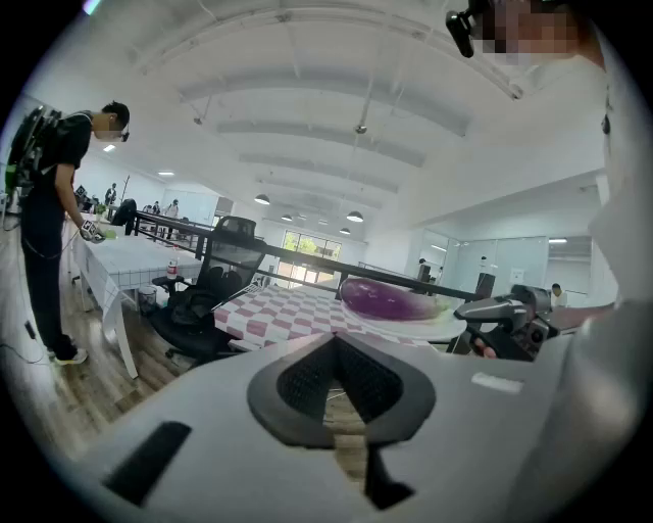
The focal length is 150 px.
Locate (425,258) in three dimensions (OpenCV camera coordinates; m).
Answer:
(2.788, -0.036, 4.136)

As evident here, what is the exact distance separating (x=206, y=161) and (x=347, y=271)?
5305 millimetres

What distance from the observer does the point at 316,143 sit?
338.4 cm

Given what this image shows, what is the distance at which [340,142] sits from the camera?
3.117 meters

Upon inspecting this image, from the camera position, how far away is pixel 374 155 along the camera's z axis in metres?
3.407

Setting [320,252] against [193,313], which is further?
[320,252]

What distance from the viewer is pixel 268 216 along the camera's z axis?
655.5cm

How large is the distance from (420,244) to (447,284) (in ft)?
5.090

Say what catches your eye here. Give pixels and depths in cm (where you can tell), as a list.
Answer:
- checkered table [275, 312]: 73.6 cm
- eggplant [383, 298]

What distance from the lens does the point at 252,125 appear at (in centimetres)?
290.2

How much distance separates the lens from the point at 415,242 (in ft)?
12.551

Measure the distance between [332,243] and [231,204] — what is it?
442.0cm

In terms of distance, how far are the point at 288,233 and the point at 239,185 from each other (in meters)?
2.775

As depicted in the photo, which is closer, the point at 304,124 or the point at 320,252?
the point at 304,124

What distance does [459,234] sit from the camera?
3815 mm

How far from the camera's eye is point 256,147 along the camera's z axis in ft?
12.174

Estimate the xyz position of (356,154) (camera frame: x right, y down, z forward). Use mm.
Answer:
(658, -2750, 3538)

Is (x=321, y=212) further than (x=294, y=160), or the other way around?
(x=321, y=212)
